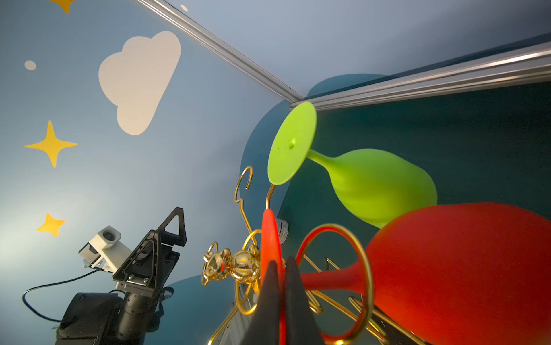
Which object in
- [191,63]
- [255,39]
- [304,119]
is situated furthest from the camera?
[191,63]

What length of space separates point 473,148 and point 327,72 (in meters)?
0.349

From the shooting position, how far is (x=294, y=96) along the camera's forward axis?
748 millimetres

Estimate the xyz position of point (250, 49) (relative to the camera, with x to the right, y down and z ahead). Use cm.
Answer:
(-8.0, -30.7, 58.8)

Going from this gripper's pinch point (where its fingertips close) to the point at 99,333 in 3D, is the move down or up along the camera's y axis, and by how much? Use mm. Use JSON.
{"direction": "down", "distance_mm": 221}

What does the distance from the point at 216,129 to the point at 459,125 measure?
0.632 meters

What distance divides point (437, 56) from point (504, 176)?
0.206 meters

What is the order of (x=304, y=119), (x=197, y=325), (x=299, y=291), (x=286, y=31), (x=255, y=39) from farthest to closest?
(x=197, y=325) > (x=255, y=39) > (x=286, y=31) > (x=304, y=119) > (x=299, y=291)

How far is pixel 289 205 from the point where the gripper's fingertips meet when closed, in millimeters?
616

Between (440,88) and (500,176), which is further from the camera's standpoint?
(440,88)

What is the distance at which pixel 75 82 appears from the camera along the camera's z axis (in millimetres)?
518

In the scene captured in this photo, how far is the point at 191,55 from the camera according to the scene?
2.028ft

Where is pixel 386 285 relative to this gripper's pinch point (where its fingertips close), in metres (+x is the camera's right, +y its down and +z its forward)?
(0.063, 0.018, 0.016)

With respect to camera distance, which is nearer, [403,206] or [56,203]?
[403,206]

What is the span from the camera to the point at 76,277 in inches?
22.62

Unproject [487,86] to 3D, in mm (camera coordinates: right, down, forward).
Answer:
(300, -95, 274)

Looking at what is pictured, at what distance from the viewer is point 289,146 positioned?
0.183 meters

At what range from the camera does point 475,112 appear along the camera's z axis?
32.0cm

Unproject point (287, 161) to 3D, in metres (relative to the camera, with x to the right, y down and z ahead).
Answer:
(0.009, 0.003, 0.173)

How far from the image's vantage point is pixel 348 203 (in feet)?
0.686

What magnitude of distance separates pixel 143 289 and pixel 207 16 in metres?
0.594

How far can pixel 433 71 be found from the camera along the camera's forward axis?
330 mm

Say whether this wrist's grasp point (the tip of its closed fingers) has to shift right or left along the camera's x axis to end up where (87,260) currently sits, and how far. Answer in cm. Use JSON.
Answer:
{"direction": "left", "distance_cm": 32.7}

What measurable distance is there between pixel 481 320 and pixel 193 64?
738mm

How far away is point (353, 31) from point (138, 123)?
0.621 meters

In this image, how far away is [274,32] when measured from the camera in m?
0.464
